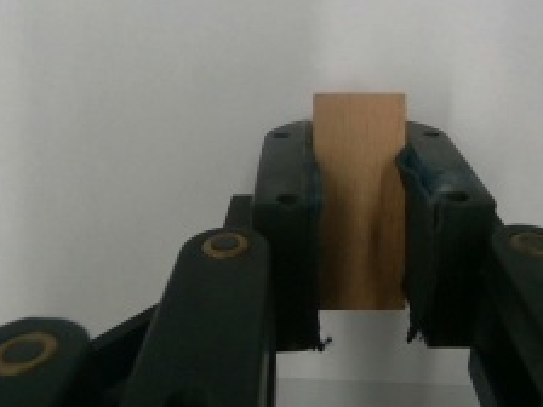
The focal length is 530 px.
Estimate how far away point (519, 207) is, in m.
0.109
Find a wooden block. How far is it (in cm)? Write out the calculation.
Position in the image: (357, 119)
Edge pixels: (359, 95), (359, 308)
Size in the image = 308 - 95 = 213 px
True size ≈ 3.3 cm
Distance from the camera = focal length · true size / size in the image = 530 · 3.3 / 213 = 8.2 cm
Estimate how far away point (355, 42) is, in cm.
10.6
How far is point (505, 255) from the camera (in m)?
0.066
